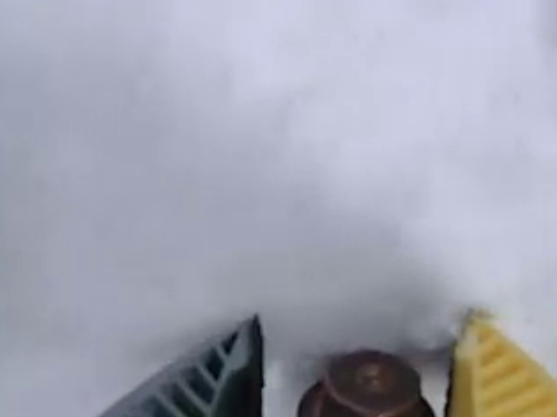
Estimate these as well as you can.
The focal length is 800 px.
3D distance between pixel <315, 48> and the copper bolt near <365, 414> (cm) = 5.0
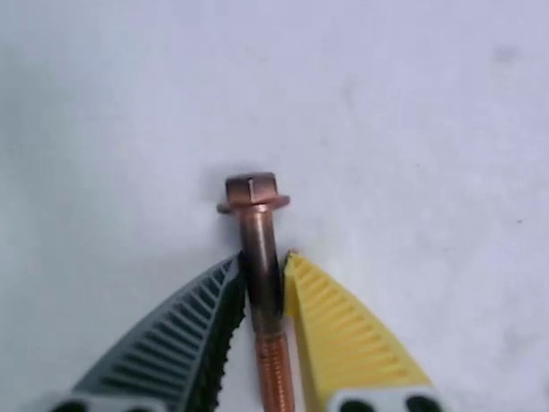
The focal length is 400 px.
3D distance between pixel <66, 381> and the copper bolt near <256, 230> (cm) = 8.1
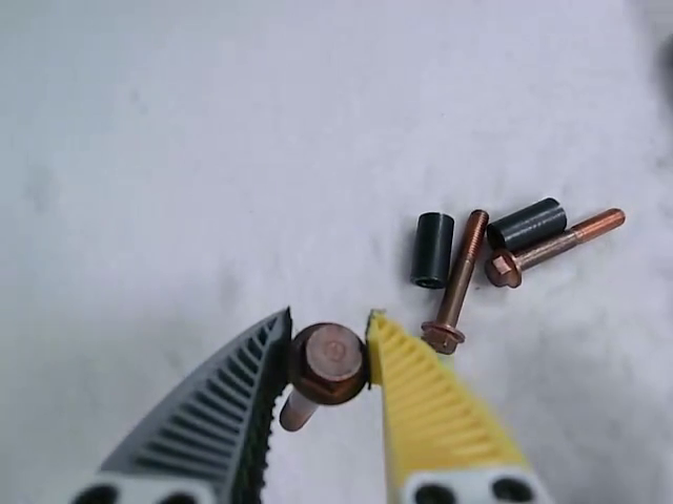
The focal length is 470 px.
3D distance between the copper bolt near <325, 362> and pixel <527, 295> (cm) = 15.2
